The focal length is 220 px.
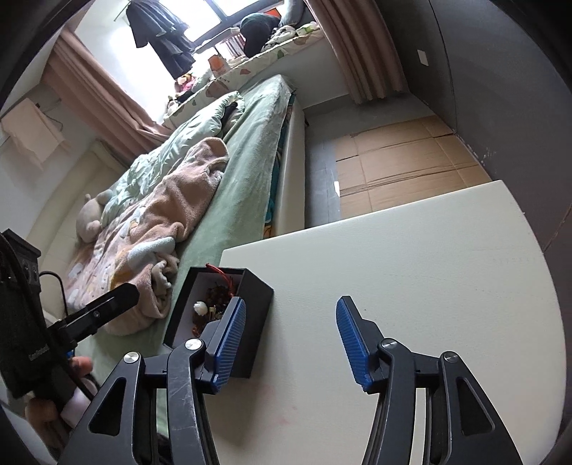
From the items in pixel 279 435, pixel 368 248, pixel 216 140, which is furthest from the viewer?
pixel 216 140

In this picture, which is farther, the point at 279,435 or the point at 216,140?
the point at 216,140

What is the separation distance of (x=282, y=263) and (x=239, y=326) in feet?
0.594

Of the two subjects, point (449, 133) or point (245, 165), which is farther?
point (449, 133)

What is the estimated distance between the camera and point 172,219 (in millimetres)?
446

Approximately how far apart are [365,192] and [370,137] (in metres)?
0.430

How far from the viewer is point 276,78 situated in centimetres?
103.1

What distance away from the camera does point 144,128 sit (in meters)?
1.410

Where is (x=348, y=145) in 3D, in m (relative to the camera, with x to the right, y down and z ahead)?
(0.322, -0.553, 1.086)

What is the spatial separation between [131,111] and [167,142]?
3.729ft

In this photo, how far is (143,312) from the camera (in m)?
0.322

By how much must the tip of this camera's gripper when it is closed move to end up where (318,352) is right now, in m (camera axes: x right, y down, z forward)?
(0.028, 0.069, 0.070)

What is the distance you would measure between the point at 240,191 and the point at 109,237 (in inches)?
27.89

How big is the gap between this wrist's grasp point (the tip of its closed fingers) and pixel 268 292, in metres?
0.130

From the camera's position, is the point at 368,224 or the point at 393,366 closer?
the point at 393,366

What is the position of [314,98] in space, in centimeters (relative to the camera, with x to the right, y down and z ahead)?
(18.3, -108.0, 134.5)

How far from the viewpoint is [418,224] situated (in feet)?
0.713

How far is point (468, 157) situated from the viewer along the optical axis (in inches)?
26.14

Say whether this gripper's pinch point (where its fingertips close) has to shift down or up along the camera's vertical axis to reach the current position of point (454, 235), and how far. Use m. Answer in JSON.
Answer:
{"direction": "up", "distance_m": 0.048}

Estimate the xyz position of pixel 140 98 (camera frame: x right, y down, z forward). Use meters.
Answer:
(-1.352, -1.342, 1.315)

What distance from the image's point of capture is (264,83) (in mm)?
1083

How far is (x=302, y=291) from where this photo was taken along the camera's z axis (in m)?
0.247

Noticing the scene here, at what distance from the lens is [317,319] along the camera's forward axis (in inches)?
8.66

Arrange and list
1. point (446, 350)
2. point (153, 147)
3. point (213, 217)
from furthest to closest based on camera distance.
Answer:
point (153, 147)
point (213, 217)
point (446, 350)

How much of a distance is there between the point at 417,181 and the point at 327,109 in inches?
39.82

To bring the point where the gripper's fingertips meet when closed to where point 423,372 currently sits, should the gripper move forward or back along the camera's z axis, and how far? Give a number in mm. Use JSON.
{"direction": "back", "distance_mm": 68}

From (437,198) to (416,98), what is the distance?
1414 mm
